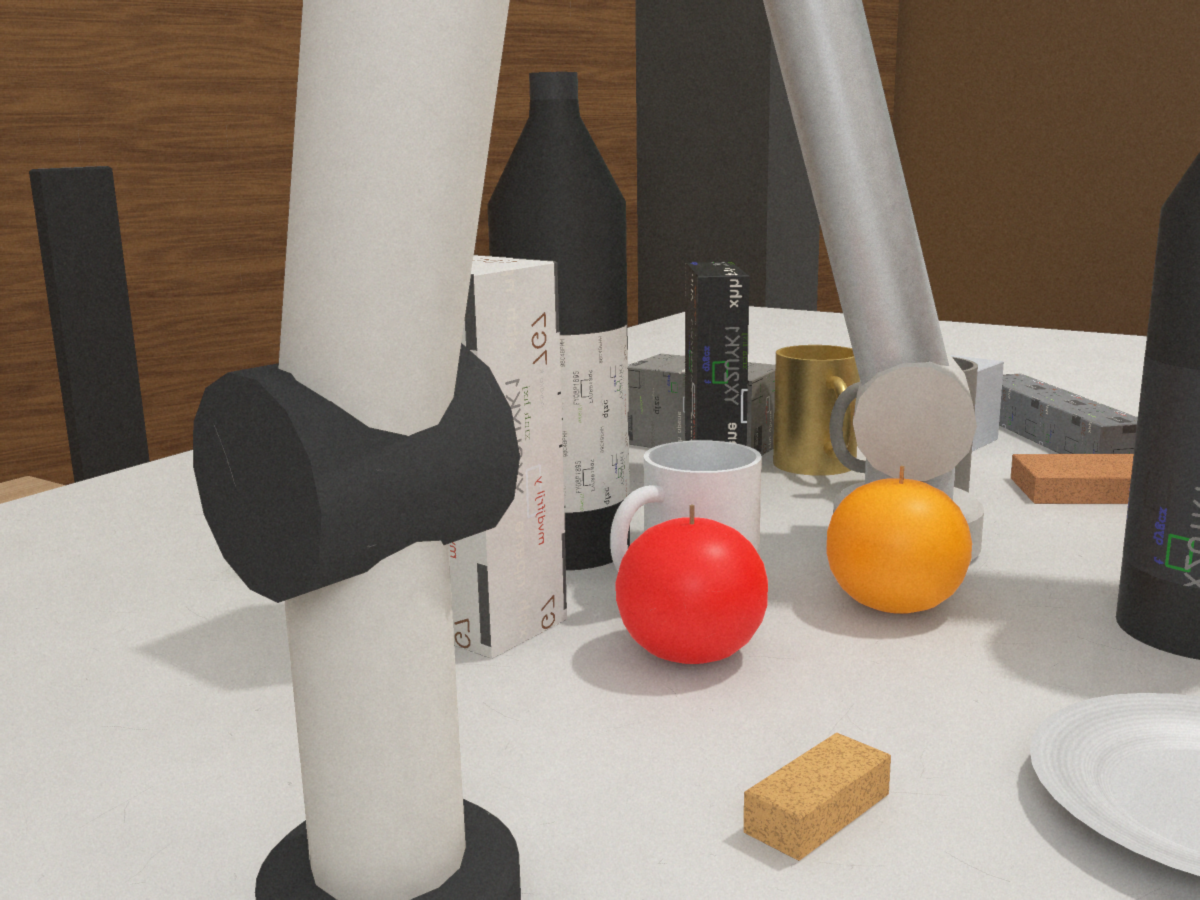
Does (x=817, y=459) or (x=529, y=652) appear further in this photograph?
(x=817, y=459)

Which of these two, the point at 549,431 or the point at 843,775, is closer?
the point at 843,775

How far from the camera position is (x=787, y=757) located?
1.733 ft

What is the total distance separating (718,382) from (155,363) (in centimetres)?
270.3

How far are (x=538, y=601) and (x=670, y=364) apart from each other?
0.427 meters

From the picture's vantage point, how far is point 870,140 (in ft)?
2.288

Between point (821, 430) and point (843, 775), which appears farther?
point (821, 430)

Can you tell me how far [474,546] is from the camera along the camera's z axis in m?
0.619

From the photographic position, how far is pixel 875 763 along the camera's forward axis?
1.589 ft

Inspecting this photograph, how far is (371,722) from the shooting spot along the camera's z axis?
0.361 meters

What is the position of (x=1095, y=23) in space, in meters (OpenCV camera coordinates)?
(1.655, -1.424, 3.865)

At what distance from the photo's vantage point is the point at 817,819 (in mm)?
457

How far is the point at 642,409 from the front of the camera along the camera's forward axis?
103.3 cm

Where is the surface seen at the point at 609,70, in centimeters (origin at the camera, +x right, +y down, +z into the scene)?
(3.2, -125.9, 383.8)

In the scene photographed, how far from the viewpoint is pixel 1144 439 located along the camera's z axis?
0.623 meters

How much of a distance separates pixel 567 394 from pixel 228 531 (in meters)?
0.385

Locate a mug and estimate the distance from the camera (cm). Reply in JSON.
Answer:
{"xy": [811, 407], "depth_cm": 93.4}

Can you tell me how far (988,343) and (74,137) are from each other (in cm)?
246.7
